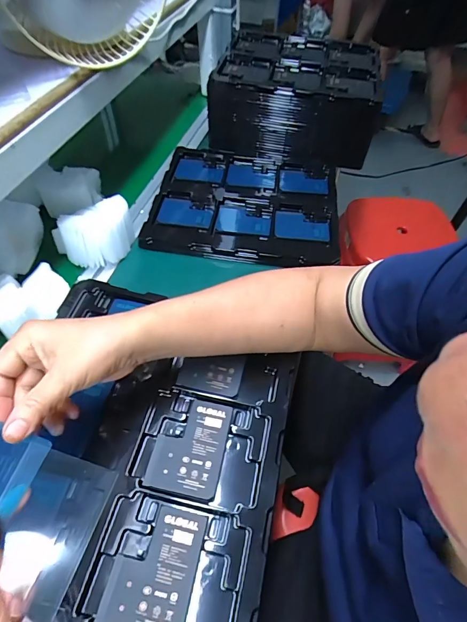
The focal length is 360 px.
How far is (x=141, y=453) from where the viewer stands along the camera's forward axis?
350 millimetres

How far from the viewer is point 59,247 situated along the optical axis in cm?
55.0

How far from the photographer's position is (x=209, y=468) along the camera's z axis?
1.119 feet

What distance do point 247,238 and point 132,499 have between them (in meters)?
0.405

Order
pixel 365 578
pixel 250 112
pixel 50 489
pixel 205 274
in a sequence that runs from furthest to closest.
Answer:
pixel 250 112
pixel 205 274
pixel 50 489
pixel 365 578

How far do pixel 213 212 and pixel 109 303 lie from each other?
27.4cm

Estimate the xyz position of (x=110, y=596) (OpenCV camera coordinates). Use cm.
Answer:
(-9.6, 22.4, 28.4)

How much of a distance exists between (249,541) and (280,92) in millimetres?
682

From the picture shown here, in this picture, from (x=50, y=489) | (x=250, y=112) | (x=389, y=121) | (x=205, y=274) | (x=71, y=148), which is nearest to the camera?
(x=50, y=489)

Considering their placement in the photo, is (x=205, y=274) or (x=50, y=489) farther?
(x=205, y=274)

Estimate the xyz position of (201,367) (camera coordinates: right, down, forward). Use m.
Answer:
(-0.035, 0.063, 0.400)

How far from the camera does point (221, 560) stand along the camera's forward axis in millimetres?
300

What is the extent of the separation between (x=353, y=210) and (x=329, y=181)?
40.3 cm

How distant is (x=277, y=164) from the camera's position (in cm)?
70.3

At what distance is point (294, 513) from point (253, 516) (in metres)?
0.342

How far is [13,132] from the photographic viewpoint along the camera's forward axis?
36.5 centimetres

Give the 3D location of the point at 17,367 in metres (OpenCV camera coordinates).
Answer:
(-0.168, 0.044, 0.282)

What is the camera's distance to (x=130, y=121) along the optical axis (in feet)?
3.328

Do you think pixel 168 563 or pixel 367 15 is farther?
pixel 367 15

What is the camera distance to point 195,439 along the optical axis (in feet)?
1.165

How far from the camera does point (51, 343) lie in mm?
280

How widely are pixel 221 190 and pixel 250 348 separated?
1.240 ft

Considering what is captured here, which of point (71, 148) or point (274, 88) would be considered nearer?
point (274, 88)
